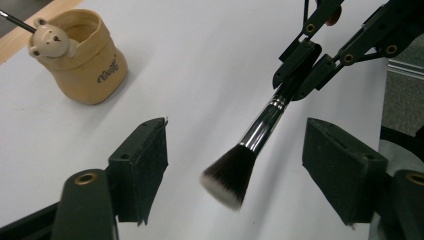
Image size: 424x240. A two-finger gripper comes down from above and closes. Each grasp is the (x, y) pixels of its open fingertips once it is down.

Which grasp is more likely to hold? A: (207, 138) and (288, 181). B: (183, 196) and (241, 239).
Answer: A

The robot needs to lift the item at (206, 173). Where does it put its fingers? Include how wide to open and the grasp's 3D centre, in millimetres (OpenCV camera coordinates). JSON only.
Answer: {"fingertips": [[232, 133], [281, 156]], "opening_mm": 37, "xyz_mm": [31, 18, 154]}

